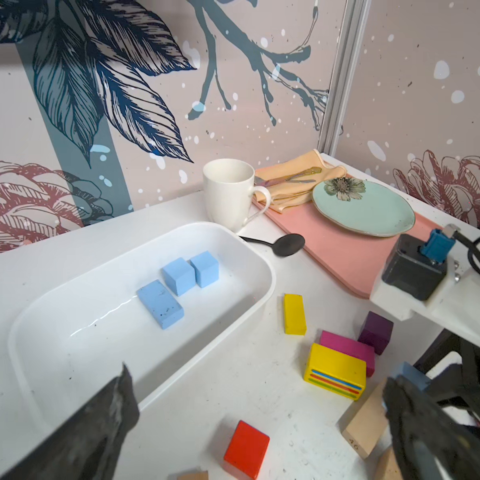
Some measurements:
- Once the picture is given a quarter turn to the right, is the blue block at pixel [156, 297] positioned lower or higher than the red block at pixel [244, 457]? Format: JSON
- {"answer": "higher"}
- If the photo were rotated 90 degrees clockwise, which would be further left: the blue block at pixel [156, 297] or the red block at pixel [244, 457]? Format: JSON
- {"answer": "the red block"}
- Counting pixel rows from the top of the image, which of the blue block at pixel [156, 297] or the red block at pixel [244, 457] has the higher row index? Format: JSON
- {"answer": "the red block"}
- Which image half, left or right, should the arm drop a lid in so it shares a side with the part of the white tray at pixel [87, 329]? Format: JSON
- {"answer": "left"}
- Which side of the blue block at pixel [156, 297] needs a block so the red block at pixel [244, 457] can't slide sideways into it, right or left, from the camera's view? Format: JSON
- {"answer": "right"}
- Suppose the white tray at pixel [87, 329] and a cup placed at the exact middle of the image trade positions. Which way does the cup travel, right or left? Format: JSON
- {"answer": "left"}
